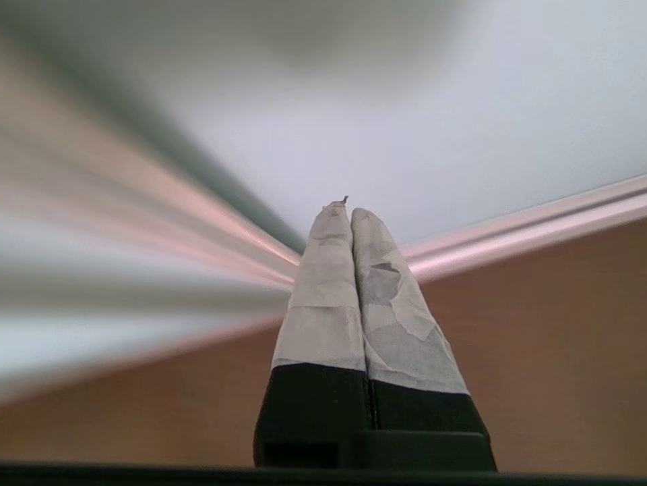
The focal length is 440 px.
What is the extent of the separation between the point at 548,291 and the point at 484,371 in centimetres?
17.3

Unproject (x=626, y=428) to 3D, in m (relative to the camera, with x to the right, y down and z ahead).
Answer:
(0.487, 0.298, 0.707)

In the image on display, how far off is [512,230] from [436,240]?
11.8 centimetres

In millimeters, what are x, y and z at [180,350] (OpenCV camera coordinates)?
(-263, 198, 788)

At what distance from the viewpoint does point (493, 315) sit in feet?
2.45

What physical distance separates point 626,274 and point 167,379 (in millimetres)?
821

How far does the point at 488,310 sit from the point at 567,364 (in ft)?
0.49

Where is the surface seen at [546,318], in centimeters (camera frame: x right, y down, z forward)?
(37.5, 12.7, 74.0)

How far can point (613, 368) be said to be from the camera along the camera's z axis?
72.1cm

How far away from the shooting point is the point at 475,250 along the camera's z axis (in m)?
0.69

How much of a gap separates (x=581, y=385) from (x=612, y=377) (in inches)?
1.99

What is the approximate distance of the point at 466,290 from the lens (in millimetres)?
757

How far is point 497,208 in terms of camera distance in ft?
2.15

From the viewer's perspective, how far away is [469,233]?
0.69 meters

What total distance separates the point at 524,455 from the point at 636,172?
18.70 inches

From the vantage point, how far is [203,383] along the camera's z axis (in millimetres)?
777

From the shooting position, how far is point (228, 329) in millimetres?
777

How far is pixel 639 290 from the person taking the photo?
737mm
